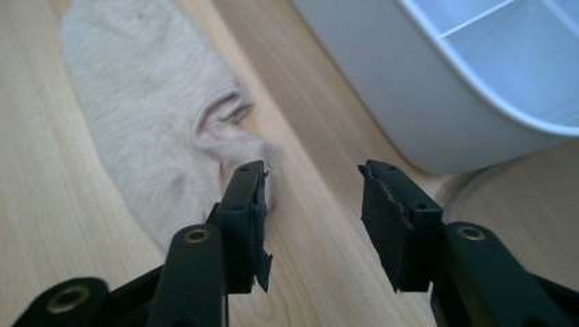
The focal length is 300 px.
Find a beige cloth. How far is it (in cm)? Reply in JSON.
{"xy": [161, 96], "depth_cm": 17.7}
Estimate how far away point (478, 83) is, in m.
0.09
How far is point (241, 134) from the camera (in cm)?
17.1
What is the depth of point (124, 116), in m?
0.17
